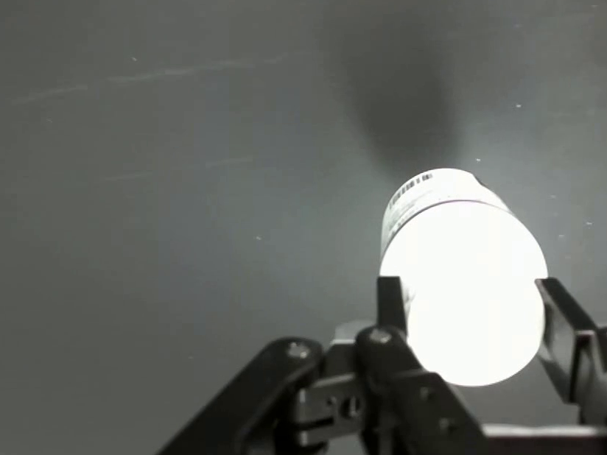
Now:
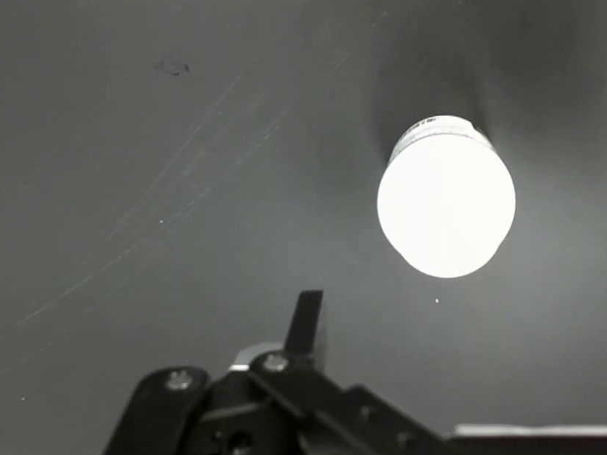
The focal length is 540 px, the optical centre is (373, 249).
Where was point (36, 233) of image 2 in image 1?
hidden
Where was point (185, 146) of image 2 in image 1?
hidden
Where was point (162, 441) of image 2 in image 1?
on the gripper
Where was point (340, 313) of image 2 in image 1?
out of view
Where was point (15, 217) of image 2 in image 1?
hidden
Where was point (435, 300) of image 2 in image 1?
hidden
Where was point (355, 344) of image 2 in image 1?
out of view
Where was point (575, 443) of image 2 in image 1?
on the gripper
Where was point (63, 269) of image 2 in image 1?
hidden
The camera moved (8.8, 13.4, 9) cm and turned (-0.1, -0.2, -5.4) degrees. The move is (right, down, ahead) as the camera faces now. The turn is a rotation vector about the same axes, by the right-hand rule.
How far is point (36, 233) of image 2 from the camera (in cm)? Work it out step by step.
In image 1: hidden, so can't triangulate
Depth ≈ 32.5 cm
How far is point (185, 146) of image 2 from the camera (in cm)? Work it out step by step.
In image 1: hidden, so can't triangulate
Depth ≈ 29.7 cm
